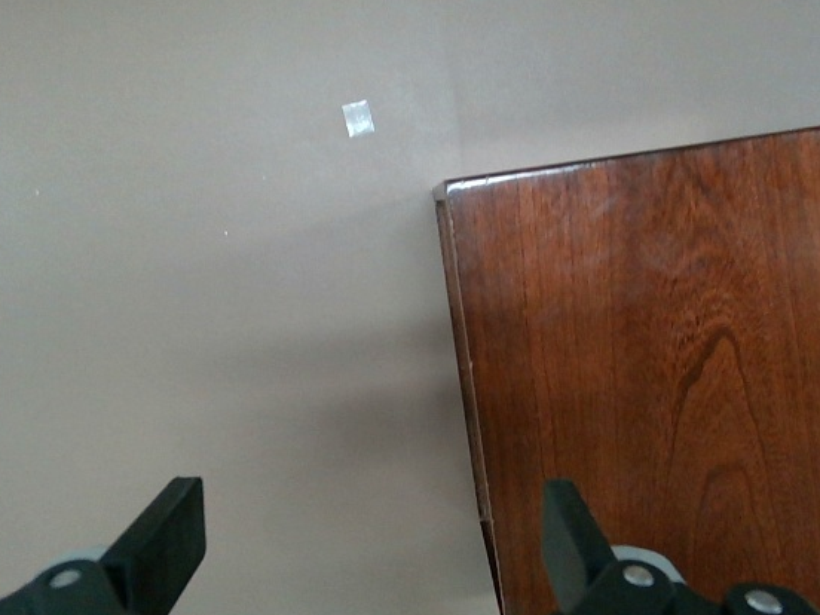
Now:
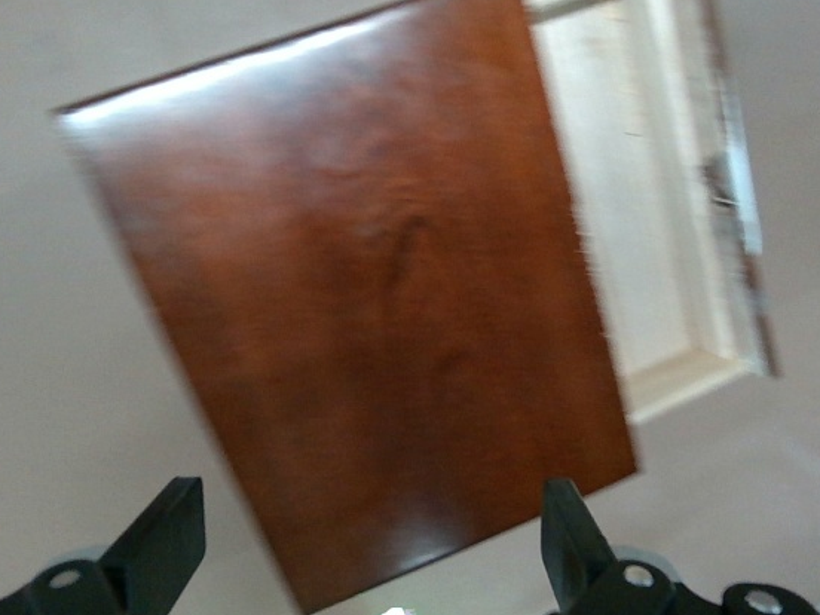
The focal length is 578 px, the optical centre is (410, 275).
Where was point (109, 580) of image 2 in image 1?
on the gripper
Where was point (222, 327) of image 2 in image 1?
[528, 393]
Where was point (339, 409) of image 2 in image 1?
[610, 493]
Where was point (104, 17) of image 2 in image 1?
[411, 96]
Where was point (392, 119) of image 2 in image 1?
[724, 237]
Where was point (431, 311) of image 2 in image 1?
[718, 418]
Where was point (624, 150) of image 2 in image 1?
out of view
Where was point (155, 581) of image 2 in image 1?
on the gripper
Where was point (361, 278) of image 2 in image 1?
[662, 374]
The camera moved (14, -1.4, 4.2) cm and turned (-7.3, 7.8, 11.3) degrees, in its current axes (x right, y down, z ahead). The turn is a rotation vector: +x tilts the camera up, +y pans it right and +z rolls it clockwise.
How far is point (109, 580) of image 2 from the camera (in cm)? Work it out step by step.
Match in image 1: it moves with the camera, so can't triangulate
Depth by eye: about 11.2 cm
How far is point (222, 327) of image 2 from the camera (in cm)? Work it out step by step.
Match in image 1: (528, 393)
Lens distortion: small
With the camera's turn undone = (528, 393) rotated by (7.3, -7.8, -11.3) degrees = (460, 300)
Parallax in x = 460 - 222 = 238 px
Pixels from centre = 460 - 410 = 50 px
Depth = (focal length * move right - pixels from centre * move ahead) / parallax = (578 * 14 - 50 * 4.2) / 238 = (8092 - 210) / 238 = 7882 / 238 = 33.1 cm
